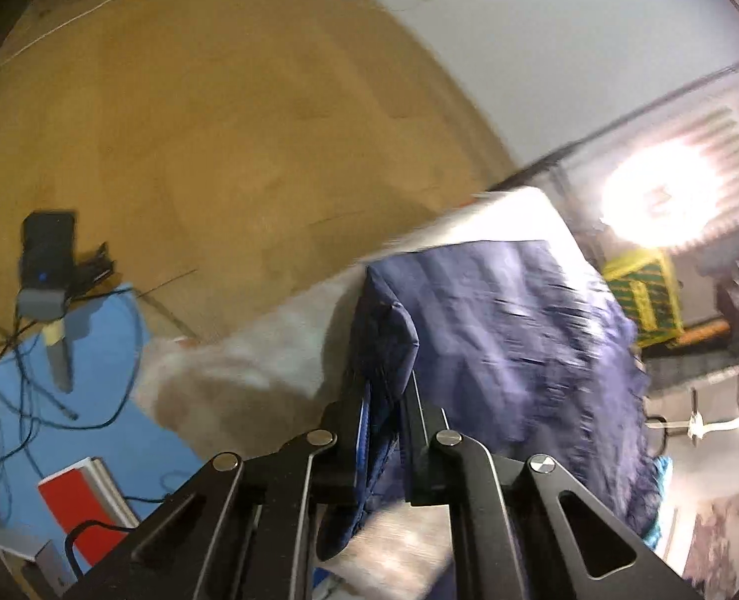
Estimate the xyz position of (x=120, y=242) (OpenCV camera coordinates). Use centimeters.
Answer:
(-40.8, -9.4, 37.1)

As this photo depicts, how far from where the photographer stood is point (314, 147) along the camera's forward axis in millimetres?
637

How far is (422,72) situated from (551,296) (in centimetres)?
131.9

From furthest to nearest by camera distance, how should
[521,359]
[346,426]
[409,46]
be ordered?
[409,46] > [521,359] > [346,426]

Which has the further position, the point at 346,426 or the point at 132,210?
the point at 132,210

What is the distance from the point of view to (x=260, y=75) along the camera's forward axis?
1.989 feet

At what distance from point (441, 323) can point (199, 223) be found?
44.3 cm

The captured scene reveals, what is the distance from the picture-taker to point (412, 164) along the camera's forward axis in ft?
2.69

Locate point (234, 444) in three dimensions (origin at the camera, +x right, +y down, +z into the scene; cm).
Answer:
(-6.9, 7.3, 13.3)

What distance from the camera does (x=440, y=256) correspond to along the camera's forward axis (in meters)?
0.26

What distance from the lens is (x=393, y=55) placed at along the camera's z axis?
104.3 cm

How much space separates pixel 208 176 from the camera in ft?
1.58

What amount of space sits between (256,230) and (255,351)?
0.42 m

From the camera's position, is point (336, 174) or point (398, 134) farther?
point (398, 134)

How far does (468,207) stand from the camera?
1.126ft

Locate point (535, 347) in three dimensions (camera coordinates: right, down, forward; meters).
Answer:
(0.165, 0.047, 0.272)

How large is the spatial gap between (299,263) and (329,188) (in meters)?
0.20

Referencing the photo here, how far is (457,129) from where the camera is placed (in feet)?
3.53

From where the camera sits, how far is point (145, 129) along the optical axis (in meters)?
0.42

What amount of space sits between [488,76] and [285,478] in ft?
5.84

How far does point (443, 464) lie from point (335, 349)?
11.0 centimetres

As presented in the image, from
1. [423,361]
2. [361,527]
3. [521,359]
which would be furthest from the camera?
[521,359]

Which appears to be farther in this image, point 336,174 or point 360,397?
point 336,174
